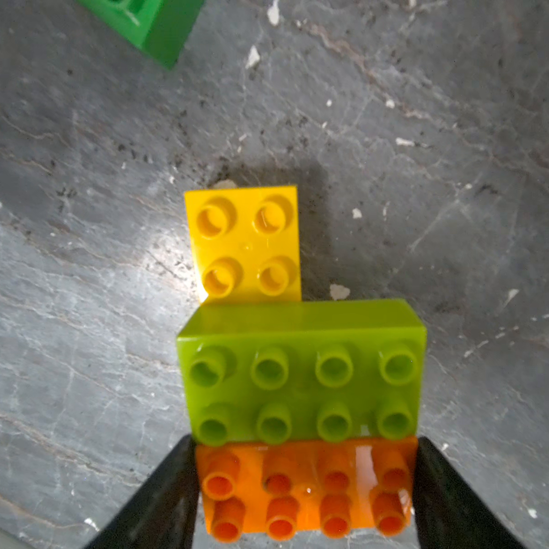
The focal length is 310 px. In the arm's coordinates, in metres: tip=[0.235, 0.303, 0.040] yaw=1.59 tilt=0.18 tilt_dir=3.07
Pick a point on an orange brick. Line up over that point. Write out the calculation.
Orange brick: at (304, 490)
Spot straight below the gripper: (312, 450)
Offset right in the picture ≈ -0.003 m
Offset up in the picture ≈ -0.007 m
Picture right, in the arm's axes = (cos(yaw), sin(yaw)) = (cos(1.59), sin(1.59)) = (-0.019, 1.000)
Picture up, in the arm's axes = (-sin(yaw), cos(yaw)) = (-1.000, -0.019)
Move = offset right * picture right + offset up * picture up = -0.003 * (-0.019, 1.000) + (-0.007) * (-1.000, -0.019) = (0.007, -0.003) m
Target = tip + move = (0.235, 0.303) + (0.007, -0.003) = (0.242, 0.300) m
Length of the move = sqrt(0.007^2 + (-0.003)^2) = 0.008 m
Already lined up (within 0.02 m)? 0.008 < 0.02, so yes
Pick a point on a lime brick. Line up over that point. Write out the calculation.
Lime brick: at (302, 370)
Spot straight below the gripper: (312, 450)
Offset right in the picture ≈ -0.003 m
Offset up in the picture ≈ 0.029 m
Picture right, in the arm's axes = (cos(yaw), sin(yaw)) = (cos(1.59), sin(1.59)) = (-0.019, 1.000)
Picture up, in the arm's axes = (-sin(yaw), cos(yaw)) = (-1.000, -0.019)
Move = offset right * picture right + offset up * picture up = -0.003 * (-0.019, 1.000) + 0.029 * (-1.000, -0.019) = (-0.029, -0.004) m
Target = tip + move = (0.235, 0.303) + (-0.029, -0.004) = (0.206, 0.299) m
Length of the move = sqrt((-0.029)^2 + (-0.004)^2) = 0.029 m
Already lined up (within 0.02 m)? 0.029 >= 0.02, so no
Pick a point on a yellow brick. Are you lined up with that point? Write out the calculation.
Yellow brick: at (245, 241)
Spot straight below the gripper: (312, 450)
Offset right in the picture ≈ -0.020 m
Offset up in the picture ≈ 0.058 m
Picture right, in the arm's axes = (cos(yaw), sin(yaw)) = (cos(1.59), sin(1.59)) = (-0.019, 1.000)
Picture up, in the arm's axes = (-sin(yaw), cos(yaw)) = (-1.000, -0.019)
Move = offset right * picture right + offset up * picture up = -0.020 * (-0.019, 1.000) + 0.058 * (-1.000, -0.019) = (-0.058, -0.021) m
Target = tip + move = (0.235, 0.303) + (-0.058, -0.021) = (0.177, 0.282) m
Length of the move = sqrt((-0.058)^2 + (-0.021)^2) = 0.062 m
Lined up (within 0.02 m)? 0.062 >= 0.02, so no
